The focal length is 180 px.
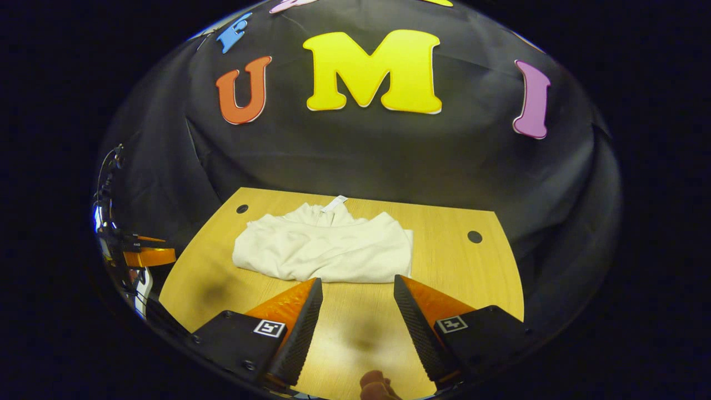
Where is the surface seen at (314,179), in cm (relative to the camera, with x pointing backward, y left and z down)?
(-63.0, 15.3, -10.5)

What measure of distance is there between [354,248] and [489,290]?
397 mm

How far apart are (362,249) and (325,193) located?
0.32 metres

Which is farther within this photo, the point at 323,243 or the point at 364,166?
the point at 364,166

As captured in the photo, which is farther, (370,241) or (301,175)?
(301,175)

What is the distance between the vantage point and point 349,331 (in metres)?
0.28

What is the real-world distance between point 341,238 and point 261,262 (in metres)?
0.24

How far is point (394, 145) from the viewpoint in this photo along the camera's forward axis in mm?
474

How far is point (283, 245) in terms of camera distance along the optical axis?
0.46 m

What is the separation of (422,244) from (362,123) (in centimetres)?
41.7

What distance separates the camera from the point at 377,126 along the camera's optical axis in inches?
17.37

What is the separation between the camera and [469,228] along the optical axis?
509 mm

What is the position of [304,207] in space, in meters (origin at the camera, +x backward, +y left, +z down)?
(-0.594, 0.181, 0.011)

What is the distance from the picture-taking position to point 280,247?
45.7 centimetres

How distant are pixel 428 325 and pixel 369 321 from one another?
300 mm

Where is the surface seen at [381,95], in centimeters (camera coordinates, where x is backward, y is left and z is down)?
(-37.1, -6.3, -31.6)

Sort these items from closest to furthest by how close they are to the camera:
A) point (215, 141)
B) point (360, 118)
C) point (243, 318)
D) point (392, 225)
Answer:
1. point (243, 318)
2. point (360, 118)
3. point (392, 225)
4. point (215, 141)

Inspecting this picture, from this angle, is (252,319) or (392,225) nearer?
(252,319)

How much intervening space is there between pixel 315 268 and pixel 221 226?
453mm

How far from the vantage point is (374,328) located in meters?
0.28

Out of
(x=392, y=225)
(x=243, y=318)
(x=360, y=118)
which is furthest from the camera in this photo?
(x=392, y=225)

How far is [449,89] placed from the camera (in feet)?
1.04

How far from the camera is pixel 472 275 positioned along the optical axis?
14.16 inches
